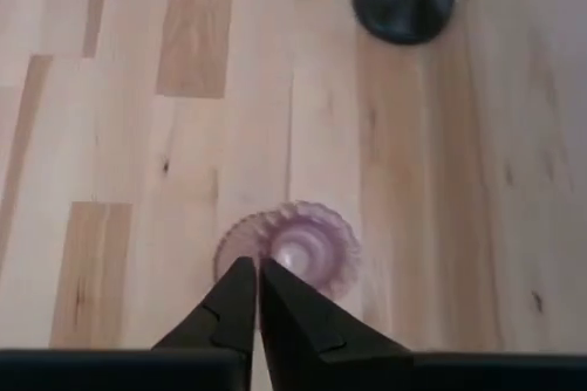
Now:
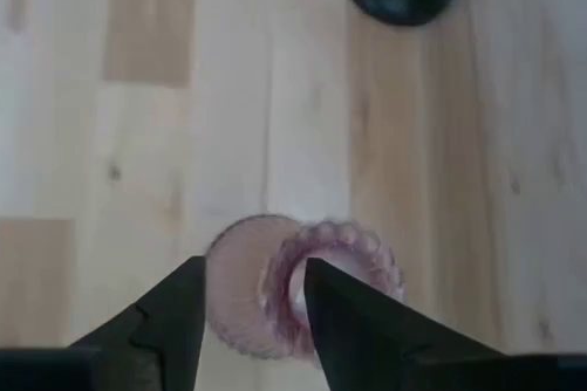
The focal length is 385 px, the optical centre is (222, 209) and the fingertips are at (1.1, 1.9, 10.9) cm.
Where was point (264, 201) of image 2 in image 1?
[287, 190]
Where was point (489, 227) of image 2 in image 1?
[486, 216]
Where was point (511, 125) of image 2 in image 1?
[506, 128]
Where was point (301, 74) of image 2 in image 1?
[318, 86]
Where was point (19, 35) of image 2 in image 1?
[92, 59]
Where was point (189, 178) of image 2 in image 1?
[224, 171]
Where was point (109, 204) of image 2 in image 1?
[161, 192]
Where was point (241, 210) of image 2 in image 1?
[268, 197]
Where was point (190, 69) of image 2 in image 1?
[226, 83]
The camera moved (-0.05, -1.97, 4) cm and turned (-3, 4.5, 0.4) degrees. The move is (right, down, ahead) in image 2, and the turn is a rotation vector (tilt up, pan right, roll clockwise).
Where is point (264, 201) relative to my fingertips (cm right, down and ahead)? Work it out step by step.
Match in image 1: (287, 190)
Lens distortion: small
With the camera's turn undone = (287, 190) rotated by (3, -4.5, -0.4) degrees = (256, 170)
Parallax in y = 170 - 201 = -31 px
Pixels from centre = 170 - 209 = -39 px
Depth = (focal length · move down - pixels from centre · move ahead) / parallax = (385 · (-1.97) - (-39) · 4) / (-31) = (-758.45 - (-156)) / (-31) = -602.45 / (-31) = 19.4 cm
Right of the camera = (x - centre x) · depth / focal length = (264 - 222) · 19.4 / 385 = 2.1 cm
Down from the camera = (y - centre y) · depth / focal length = (201 - 209) · 19.4 / 385 = -0.4 cm
Offset = (right, down, depth) - fingertips = (2.1, -0.4, 19.4) - (1.1, 1.9, 10.9) = (1.0, -2.3, 8.5) cm
Between the fingers? no
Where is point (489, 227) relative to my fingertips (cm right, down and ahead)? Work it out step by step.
Match in image 1: (486, 216)
Lens distortion: small
With the camera's turn undone = (486, 216) rotated by (3, -4.5, -0.4) degrees = (444, 194)
Parallax in x = 444 - 489 = -45 px
Pixels from centre = 444 - 222 = 222 px
Depth = (focal length · move right - pixels from centre · move ahead) / parallax = (385 · (-0.05) - 222 · 4) / (-45) = (-19.25 - 888) / (-45) = -907.25 / (-45) = 20.2 cm
Right of the camera ≈ 14.2 cm
Down from the camera ≈ 1.0 cm
Offset = (right, down, depth) - fingertips = (14.2, 1.0, 20.2) - (1.1, 1.9, 10.9) = (13.1, -0.9, 9.3) cm
Between the fingers? no
